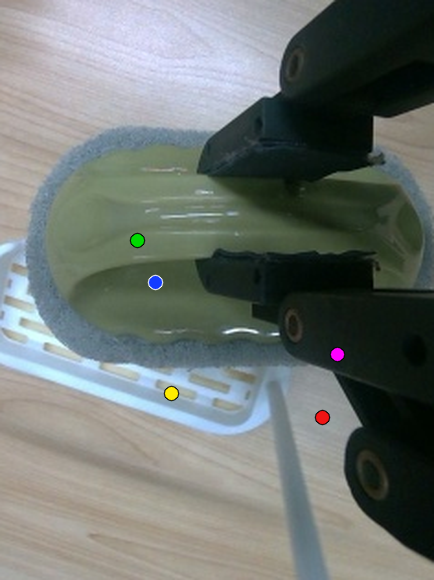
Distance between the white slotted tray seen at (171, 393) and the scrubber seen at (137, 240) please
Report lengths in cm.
13.7
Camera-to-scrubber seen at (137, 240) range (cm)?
9.8
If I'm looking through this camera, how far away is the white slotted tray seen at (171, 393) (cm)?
21.9
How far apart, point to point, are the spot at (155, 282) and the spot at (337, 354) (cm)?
6.2
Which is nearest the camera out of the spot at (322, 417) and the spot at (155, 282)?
spot at (155, 282)
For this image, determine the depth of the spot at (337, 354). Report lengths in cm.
6.3
